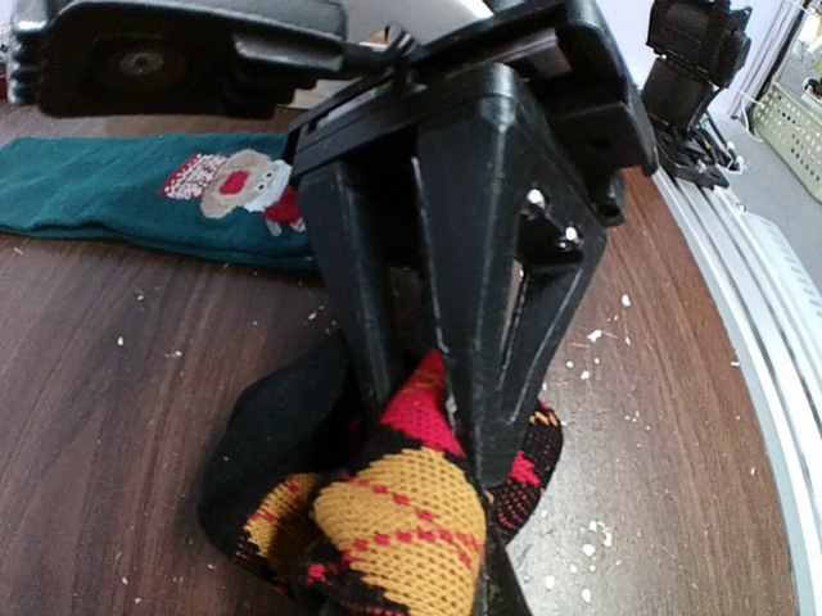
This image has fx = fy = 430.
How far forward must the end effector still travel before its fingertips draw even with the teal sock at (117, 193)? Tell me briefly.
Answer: 0.105 m.
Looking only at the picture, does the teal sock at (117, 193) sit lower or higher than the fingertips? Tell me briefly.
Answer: The teal sock at (117, 193) is higher in the picture.
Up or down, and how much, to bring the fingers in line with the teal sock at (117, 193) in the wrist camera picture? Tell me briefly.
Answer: Approximately 0.073 m up.
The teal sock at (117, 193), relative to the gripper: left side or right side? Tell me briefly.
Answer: Should be left.
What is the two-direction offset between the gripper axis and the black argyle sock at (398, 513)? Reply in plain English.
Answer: 0.005 m to the left and 0.030 m up in the gripper's own frame.
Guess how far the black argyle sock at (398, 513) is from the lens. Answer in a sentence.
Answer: Its depth is about 0.066 m.
